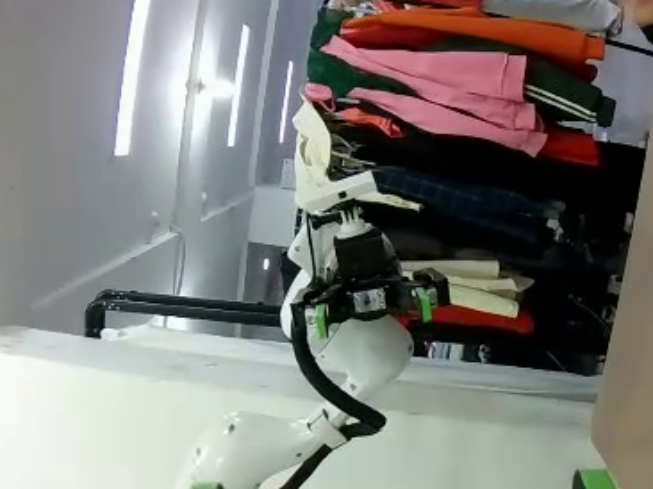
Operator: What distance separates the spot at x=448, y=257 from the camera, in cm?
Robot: 199.5 cm
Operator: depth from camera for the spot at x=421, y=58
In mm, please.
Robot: 1714 mm
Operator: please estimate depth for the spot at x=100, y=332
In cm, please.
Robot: 226.3 cm
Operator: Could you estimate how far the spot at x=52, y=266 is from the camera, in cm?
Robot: 249.6 cm
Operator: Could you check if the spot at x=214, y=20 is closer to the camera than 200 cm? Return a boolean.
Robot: False
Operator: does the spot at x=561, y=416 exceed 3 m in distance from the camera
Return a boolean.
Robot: False
